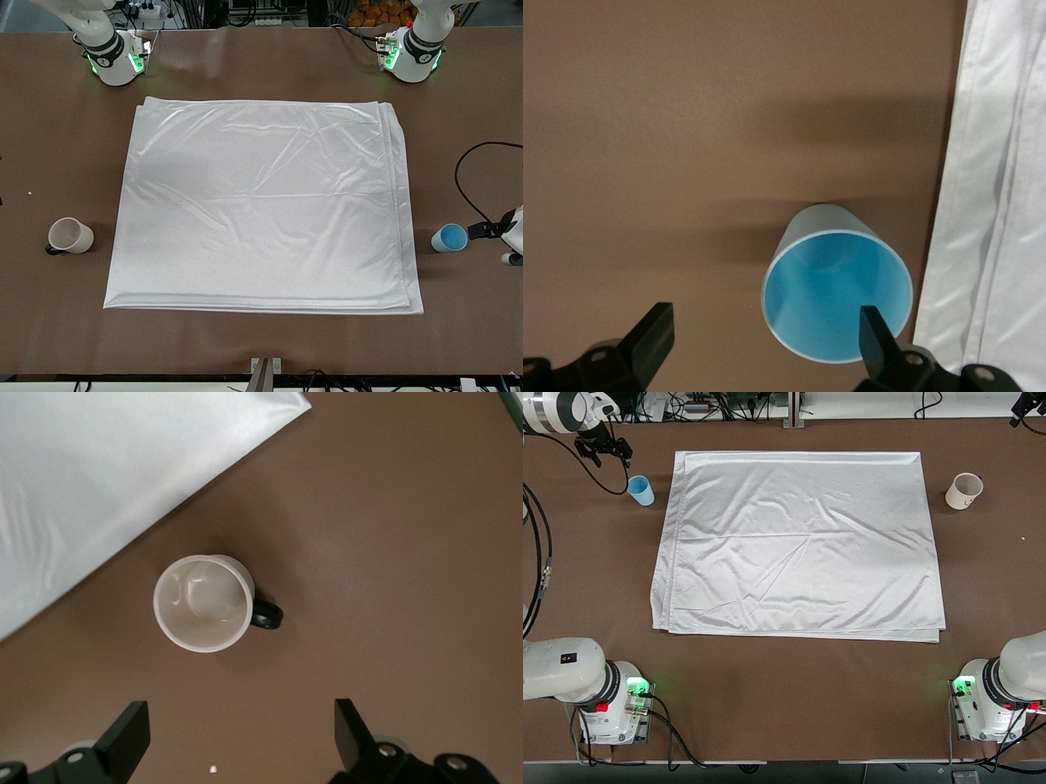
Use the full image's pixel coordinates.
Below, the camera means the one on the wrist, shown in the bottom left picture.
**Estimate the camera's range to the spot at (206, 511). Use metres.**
approx. 0.371 metres

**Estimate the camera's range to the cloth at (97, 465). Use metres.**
approx. 0.369 metres

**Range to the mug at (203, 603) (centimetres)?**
approx. 38.5 centimetres

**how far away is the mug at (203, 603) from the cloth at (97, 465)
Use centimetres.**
approx. 20.3 centimetres

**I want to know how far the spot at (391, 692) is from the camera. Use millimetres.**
approx. 388 millimetres

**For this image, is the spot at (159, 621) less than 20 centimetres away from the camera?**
nope

